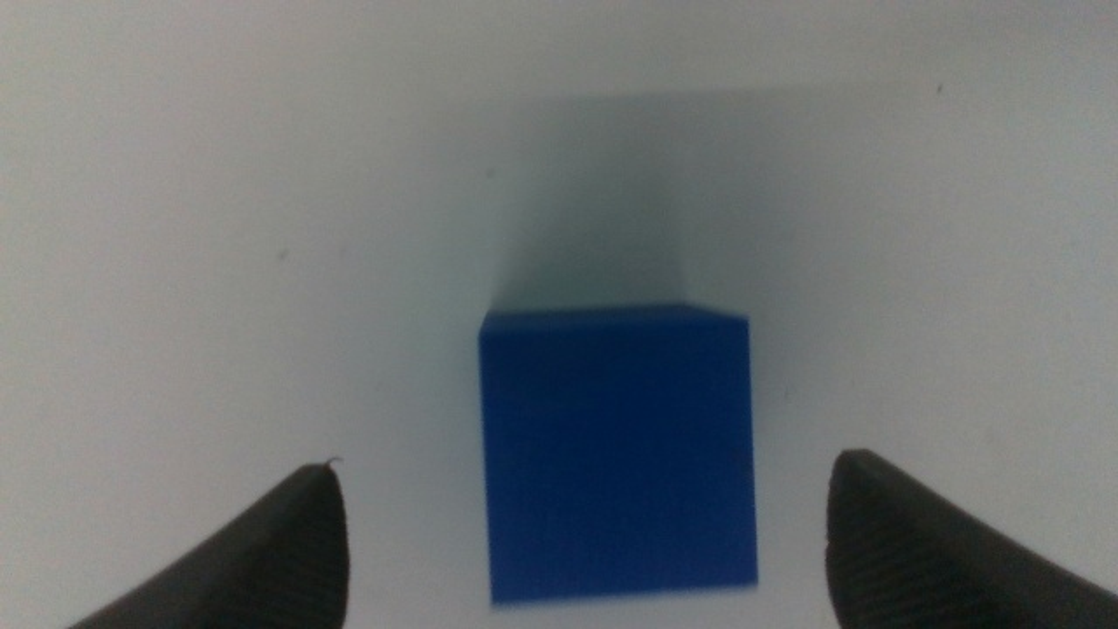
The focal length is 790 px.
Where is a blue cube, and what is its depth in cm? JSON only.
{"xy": [619, 434], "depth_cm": 14.7}
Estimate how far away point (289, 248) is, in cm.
19.1
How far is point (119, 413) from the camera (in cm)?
19.1
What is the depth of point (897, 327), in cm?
20.3
